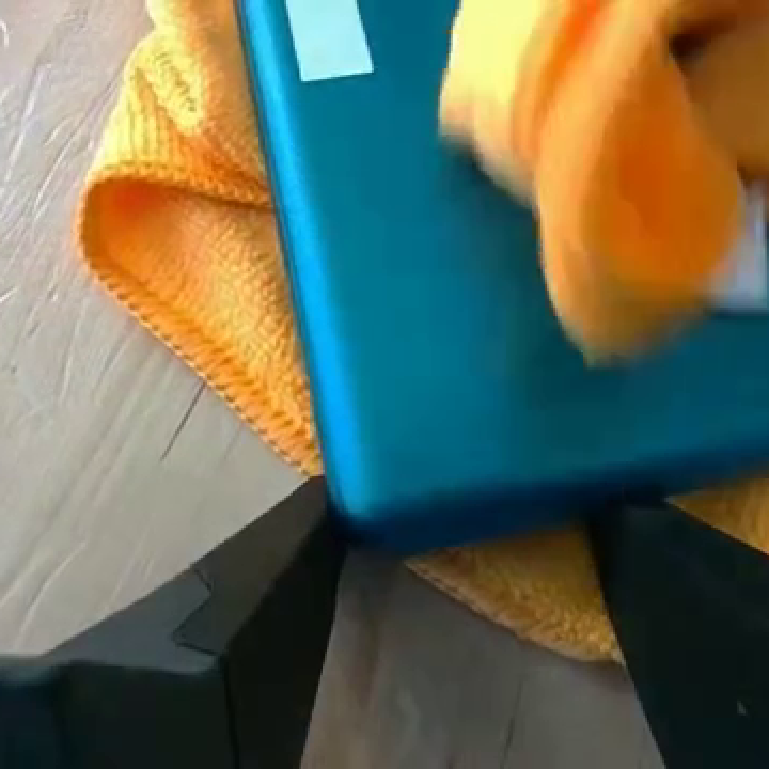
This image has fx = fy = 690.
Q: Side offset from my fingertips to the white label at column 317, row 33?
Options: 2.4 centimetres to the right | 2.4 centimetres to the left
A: 2.4 centimetres to the left
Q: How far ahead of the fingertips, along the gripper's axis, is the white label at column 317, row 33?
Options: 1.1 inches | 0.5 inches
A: 1.1 inches
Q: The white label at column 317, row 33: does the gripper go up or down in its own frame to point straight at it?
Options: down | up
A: up
